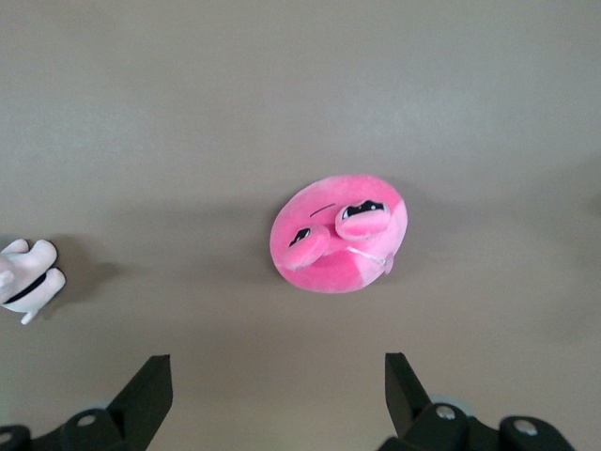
i need the depth for the pink toy located at (339, 232)
(Unit: centimetres) A rough figure will do. Write numbers in words. Answer: Thirty-nine centimetres.
Verify: width of the pink toy located at (339, 232) > 7 centimetres? Answer yes or no. Answer: Yes.
